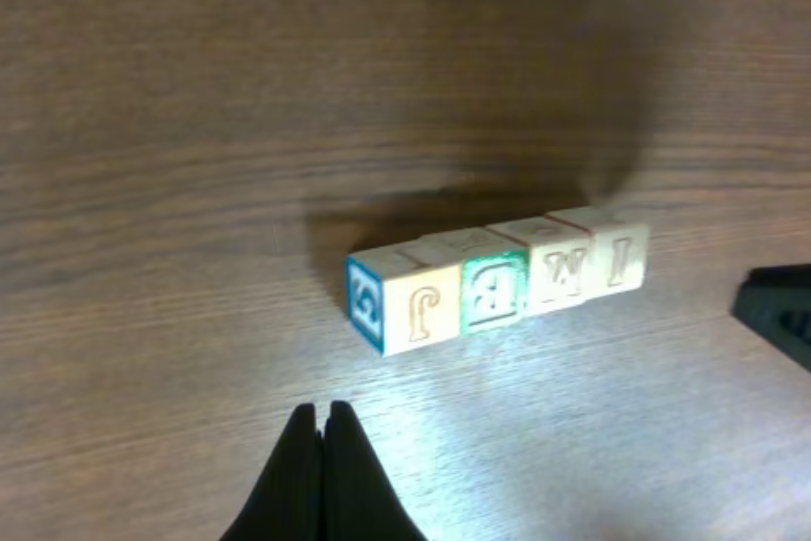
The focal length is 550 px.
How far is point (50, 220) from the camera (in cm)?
16.8
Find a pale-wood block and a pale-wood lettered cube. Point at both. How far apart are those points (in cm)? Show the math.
Pale-wood block: pixel (558, 244), depth ~ 20.6 cm
Pale-wood lettered cube: pixel (403, 291), depth ~ 18.5 cm
Gap in the image plane ~ 6.3 cm
Depth gap = 20.6 - 18.5 = 2.1 cm
Total distance = sqrt(gap in the image plane**2 + depth gap**2) = sqrt(6.3**2 + 2.1**2) = 6.6 cm
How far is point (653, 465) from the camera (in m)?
0.322
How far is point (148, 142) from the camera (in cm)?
17.2
